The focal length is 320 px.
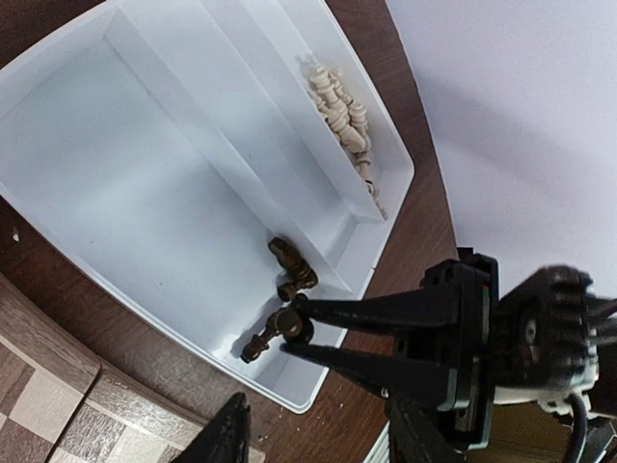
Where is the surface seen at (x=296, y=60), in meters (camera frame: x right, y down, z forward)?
(-0.018, -0.161, 0.259)

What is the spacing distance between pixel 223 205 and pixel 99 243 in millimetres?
85

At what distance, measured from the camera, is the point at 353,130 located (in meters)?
0.279

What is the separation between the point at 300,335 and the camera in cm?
14.1

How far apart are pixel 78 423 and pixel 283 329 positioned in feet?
0.392

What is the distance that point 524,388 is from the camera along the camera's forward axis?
0.256ft

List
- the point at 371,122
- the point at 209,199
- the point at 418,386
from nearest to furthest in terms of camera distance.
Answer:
the point at 418,386 < the point at 209,199 < the point at 371,122

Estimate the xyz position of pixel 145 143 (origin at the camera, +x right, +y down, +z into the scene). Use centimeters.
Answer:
(-10.1, -5.7, 16.7)

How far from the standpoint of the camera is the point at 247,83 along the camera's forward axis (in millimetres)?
221

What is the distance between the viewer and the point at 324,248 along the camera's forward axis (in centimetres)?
28.6

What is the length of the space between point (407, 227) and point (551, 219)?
336 mm

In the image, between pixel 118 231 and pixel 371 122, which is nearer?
pixel 118 231

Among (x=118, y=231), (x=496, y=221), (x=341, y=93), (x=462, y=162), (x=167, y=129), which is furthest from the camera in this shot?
(x=496, y=221)

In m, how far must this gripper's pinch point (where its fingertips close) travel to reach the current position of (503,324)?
0.071

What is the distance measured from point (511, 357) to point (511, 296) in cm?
2.2

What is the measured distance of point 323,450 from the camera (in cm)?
29.3

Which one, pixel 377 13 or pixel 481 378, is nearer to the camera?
pixel 481 378

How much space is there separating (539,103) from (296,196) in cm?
42.9

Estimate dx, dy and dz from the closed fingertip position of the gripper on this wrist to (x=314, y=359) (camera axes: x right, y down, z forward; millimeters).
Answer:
(-2, -1, 43)

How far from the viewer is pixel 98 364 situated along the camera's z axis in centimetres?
12.9

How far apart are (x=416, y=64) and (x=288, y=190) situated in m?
0.364

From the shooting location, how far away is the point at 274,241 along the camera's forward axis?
9.11 inches

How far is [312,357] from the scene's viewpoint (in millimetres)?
137

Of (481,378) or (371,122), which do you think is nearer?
(481,378)

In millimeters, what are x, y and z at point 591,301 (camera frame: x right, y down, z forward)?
(73, 16, 65)

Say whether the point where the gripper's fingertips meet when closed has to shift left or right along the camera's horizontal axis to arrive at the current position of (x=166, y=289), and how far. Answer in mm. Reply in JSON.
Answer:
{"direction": "left", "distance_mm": 91}

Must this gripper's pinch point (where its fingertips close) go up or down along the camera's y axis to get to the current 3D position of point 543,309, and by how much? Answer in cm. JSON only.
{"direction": "up", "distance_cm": 3.4}
